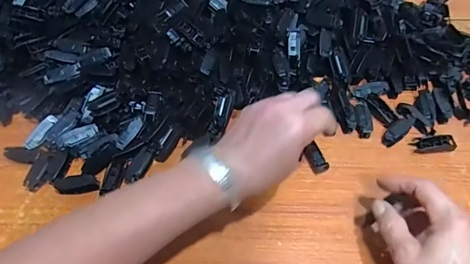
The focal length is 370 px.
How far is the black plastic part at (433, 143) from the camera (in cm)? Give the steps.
Edge pixels: (409, 144), (454, 140)
Actual size ≈ 5.5 cm
Apparent size = √((454 − 409)² + (144 − 140)²) = 45 px
Depth = focal length × actual size ÷ apparent size = 370 × 5.5 ÷ 45 = 45.2 cm
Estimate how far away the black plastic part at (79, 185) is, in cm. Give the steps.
Edge pixels: (54, 187), (99, 182)
Actual size ≈ 5.3 cm
Apparent size = √((99 − 54)² + (187 − 182)²) = 45 px
Depth = focal length × actual size ÷ apparent size = 370 × 5.3 ÷ 45 = 43.6 cm
